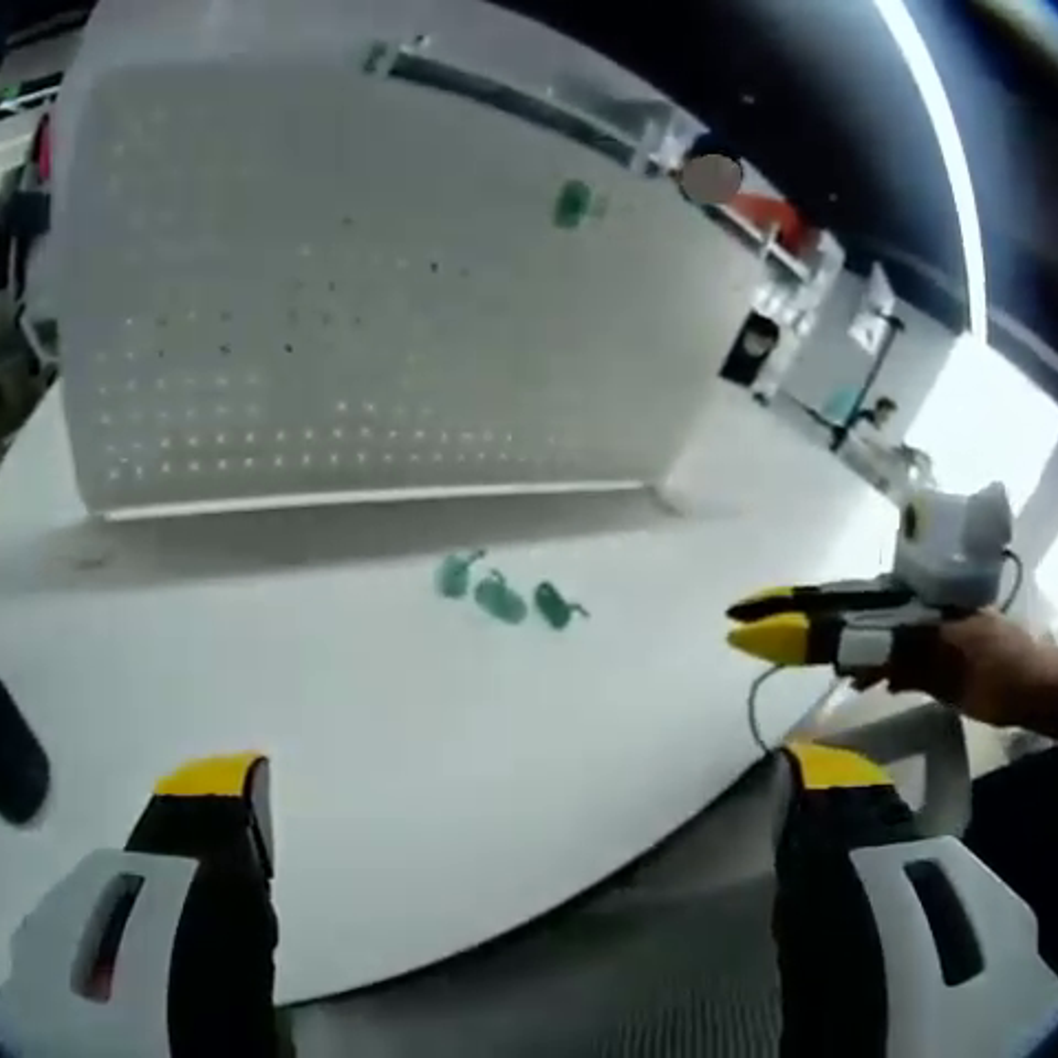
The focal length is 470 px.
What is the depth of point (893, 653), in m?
0.195
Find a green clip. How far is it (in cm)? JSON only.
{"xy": [494, 594], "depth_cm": 40.0}
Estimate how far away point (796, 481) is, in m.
1.051
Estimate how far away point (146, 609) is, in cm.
26.7
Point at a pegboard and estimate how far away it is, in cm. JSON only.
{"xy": [322, 292], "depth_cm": 29.2}
